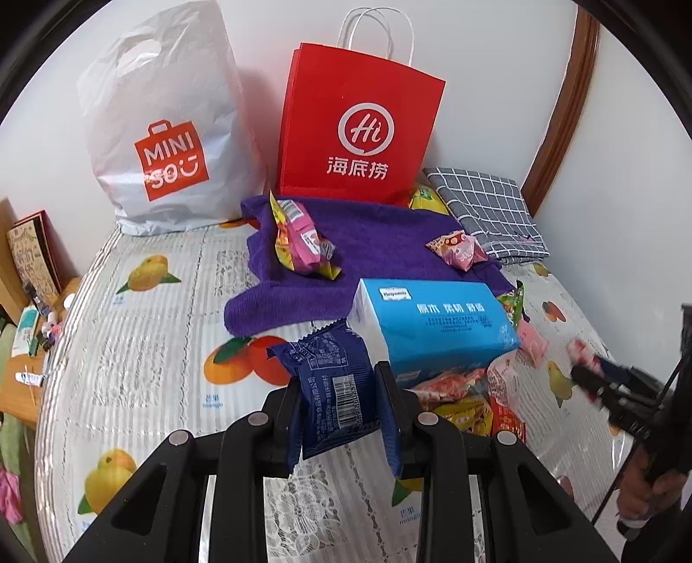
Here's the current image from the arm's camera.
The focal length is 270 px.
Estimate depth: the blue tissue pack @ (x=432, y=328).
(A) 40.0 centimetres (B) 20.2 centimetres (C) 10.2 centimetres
(B)
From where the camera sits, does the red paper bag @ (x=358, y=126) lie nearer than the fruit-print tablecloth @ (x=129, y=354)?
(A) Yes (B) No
(B)
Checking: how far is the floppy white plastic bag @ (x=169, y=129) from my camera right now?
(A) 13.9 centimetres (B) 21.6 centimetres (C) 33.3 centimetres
(B)
